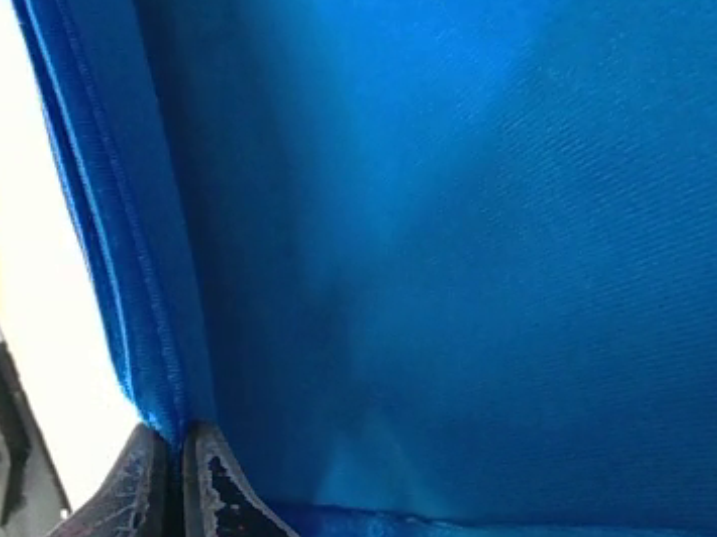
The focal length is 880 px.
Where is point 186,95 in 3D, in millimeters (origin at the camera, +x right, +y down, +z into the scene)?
(-33, -33, 163)

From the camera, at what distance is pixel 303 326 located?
15.1cm

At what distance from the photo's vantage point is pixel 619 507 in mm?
108

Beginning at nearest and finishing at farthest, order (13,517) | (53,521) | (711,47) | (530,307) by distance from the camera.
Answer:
(711,47) < (530,307) < (53,521) < (13,517)

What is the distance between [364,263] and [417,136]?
2.3 cm

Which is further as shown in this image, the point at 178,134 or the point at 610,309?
the point at 178,134

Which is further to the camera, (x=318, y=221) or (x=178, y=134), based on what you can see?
(x=178, y=134)

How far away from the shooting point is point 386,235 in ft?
0.431

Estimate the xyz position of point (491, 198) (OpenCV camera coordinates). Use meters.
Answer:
(0.016, -0.009, 0.115)

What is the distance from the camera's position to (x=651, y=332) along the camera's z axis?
0.331 ft

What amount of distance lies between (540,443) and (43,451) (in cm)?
25.9

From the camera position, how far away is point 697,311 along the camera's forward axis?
0.317 feet

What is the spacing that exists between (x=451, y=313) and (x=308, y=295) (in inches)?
1.28

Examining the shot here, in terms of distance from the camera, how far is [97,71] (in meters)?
0.141

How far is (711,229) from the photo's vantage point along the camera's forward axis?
0.094 metres

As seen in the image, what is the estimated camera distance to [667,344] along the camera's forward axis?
0.328 feet

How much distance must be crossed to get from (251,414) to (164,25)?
76 millimetres

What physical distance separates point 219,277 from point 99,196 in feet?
0.102

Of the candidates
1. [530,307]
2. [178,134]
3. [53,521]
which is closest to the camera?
[530,307]

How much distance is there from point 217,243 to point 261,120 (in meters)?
0.025

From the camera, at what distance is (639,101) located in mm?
97

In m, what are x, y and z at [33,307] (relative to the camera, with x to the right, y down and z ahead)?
(-0.118, 0.014, 0.304)

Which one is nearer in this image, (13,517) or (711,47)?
(711,47)
